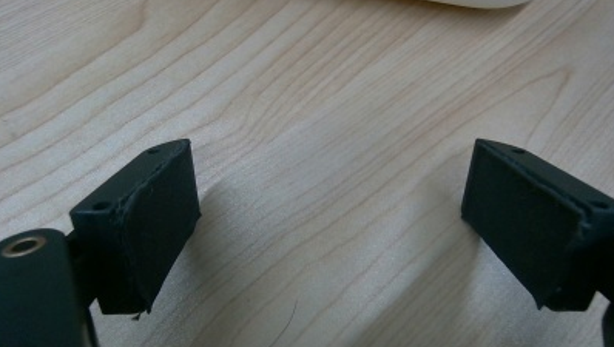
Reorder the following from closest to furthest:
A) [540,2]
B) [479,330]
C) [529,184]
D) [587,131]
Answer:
[529,184], [479,330], [587,131], [540,2]

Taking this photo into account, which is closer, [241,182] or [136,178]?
[136,178]

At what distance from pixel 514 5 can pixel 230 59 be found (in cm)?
11.9

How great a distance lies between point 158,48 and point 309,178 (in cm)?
8.0

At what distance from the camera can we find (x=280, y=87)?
0.405 feet

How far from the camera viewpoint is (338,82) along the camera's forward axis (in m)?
0.124

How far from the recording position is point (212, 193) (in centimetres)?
10.8

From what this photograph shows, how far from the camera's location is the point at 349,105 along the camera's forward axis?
0.394 ft

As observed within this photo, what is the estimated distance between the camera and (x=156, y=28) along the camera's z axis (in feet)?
0.441

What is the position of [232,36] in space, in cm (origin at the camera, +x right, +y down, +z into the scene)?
(-3.0, -5.5, 13.3)

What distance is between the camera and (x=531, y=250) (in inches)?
2.70

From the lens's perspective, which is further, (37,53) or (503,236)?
(37,53)

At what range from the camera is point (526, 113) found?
4.63 inches

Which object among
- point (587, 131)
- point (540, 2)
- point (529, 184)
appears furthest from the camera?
point (540, 2)

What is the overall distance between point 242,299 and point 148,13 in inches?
4.74

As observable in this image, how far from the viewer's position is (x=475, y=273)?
0.320ft

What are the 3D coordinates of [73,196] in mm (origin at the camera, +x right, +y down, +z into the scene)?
(-76, 7, 108)

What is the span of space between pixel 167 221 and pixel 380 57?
96 mm

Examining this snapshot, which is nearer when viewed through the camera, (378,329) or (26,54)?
(378,329)

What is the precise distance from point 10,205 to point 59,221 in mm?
18

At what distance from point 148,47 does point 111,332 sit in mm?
101

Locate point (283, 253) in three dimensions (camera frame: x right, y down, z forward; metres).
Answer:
(-0.007, 0.024, 0.101)

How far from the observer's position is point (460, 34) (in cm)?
13.2
